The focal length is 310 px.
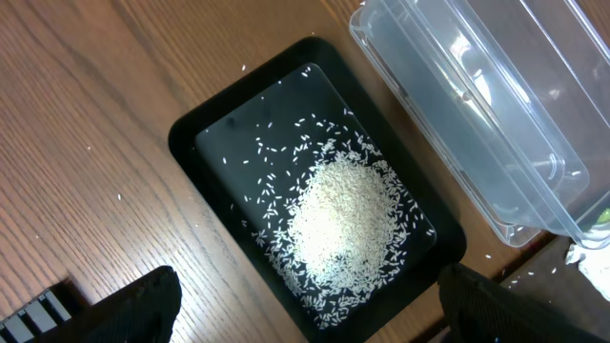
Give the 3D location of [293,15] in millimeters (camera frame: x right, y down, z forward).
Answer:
(-16, -174, 343)

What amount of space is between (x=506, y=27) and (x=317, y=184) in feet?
0.978

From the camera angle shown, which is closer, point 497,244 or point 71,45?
point 71,45

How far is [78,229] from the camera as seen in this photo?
0.304 metres

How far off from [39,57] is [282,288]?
341 millimetres

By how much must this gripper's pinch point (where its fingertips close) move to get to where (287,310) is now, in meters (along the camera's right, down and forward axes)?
(-0.020, 0.110, 0.226)

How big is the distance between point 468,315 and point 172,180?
11.79 inches

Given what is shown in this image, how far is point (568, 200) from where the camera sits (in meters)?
0.363

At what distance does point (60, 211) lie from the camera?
11.94 inches

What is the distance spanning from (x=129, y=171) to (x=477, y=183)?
37.3 centimetres

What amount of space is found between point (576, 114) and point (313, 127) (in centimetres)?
33.0

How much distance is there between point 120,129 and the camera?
0.315 meters

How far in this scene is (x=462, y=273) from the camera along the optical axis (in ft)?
0.275

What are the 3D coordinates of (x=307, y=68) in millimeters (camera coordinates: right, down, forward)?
(-1, -114, 339)

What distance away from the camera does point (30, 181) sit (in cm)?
30.2

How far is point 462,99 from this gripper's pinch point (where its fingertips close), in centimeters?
23.8

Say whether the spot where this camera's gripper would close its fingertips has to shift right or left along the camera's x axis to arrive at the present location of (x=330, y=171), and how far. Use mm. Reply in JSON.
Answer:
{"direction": "right", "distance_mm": 25}

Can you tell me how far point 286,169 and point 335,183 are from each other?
0.055m

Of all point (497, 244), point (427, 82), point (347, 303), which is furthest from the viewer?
point (497, 244)

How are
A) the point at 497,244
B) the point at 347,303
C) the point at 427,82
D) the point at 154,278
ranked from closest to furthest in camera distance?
1. the point at 154,278
2. the point at 427,82
3. the point at 347,303
4. the point at 497,244

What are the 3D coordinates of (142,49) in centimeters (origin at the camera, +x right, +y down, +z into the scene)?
(-17.3, -12.9, 32.2)

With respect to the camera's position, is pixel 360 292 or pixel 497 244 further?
pixel 497 244

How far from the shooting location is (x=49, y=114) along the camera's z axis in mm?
307

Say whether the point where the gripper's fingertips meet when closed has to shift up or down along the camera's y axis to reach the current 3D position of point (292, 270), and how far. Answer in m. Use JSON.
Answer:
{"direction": "down", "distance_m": 0.069}

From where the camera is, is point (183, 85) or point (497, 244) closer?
point (183, 85)

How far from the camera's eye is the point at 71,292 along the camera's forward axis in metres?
0.300

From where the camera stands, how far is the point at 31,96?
30.7 centimetres
